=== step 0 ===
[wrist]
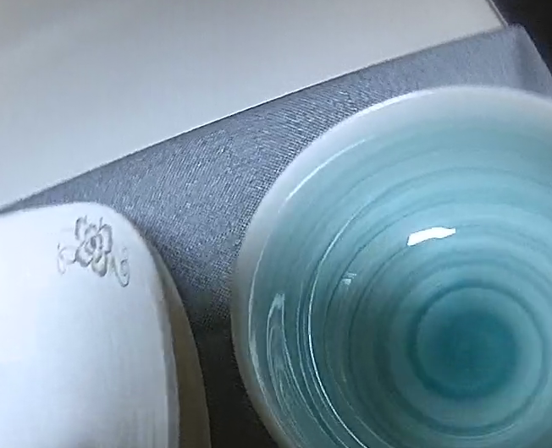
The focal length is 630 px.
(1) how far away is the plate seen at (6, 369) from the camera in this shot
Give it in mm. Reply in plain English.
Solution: 194 mm from the camera.
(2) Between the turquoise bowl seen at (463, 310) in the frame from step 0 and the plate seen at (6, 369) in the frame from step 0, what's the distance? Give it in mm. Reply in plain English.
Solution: Around 150 mm.
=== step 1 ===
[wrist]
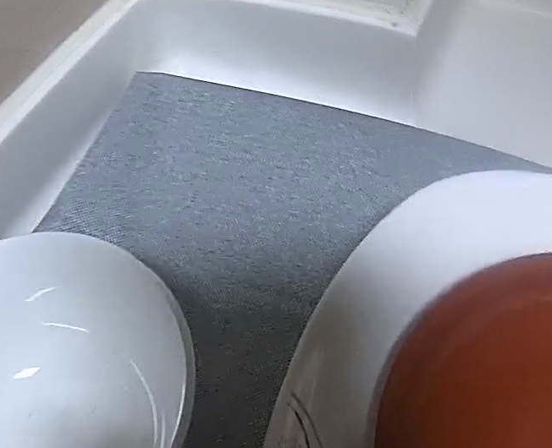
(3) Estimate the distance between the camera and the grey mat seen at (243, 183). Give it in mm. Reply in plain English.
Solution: The grey mat seen at (243, 183) sits about 279 mm away.
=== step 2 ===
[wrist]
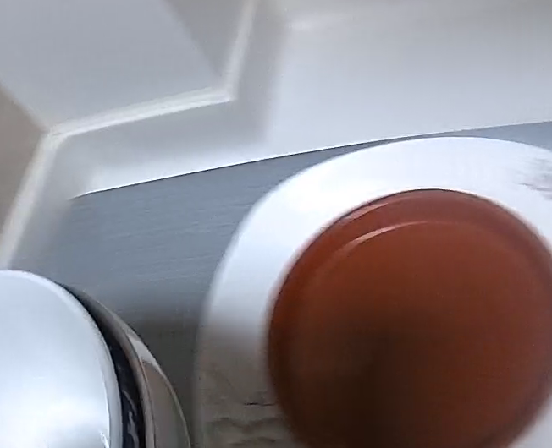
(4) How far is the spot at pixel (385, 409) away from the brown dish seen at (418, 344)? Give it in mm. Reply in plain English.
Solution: Somewhere around 35 mm.
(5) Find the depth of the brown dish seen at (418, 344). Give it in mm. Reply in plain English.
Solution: It's roughly 291 mm from the lens.
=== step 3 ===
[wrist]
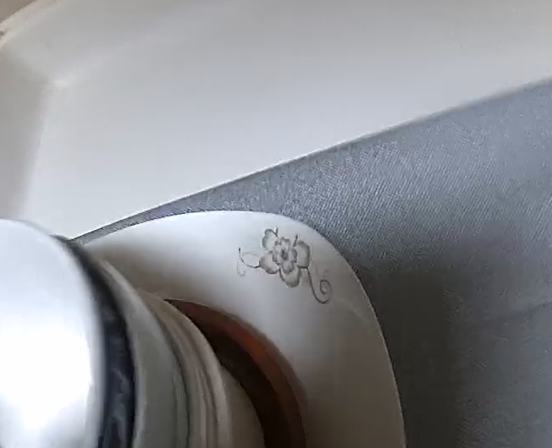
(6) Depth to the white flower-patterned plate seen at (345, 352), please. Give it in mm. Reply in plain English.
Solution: The camera is 191 mm from the white flower-patterned plate seen at (345, 352).
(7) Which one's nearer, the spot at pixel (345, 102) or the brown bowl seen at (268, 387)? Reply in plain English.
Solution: The brown bowl seen at (268, 387) is closer.
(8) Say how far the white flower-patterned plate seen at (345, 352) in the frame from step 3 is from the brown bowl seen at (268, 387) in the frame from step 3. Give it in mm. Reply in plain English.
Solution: Roughly 29 mm.
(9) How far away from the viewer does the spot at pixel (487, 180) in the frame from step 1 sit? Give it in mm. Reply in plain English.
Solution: The spot at pixel (487, 180) in the frame from step 1 sits about 232 mm away.
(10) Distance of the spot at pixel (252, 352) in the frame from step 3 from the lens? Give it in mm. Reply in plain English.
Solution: The camera is 210 mm from the spot at pixel (252, 352) in the frame from step 3.
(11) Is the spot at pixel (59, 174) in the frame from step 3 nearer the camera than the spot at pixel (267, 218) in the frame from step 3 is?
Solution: No.
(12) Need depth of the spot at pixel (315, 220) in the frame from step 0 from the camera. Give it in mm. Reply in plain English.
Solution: 180 mm from the camera.
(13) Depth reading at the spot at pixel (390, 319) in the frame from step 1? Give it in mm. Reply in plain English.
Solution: The camera is 212 mm from the spot at pixel (390, 319) in the frame from step 1.
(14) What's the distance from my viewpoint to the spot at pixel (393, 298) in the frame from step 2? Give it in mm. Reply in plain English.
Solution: That's 310 mm.
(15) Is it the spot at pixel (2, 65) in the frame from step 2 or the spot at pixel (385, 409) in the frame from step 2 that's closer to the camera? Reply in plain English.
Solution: The spot at pixel (385, 409) in the frame from step 2 is nearer the lens.
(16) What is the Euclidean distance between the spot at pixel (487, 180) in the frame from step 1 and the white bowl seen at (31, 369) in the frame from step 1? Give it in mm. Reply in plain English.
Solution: The distance is about 175 mm.
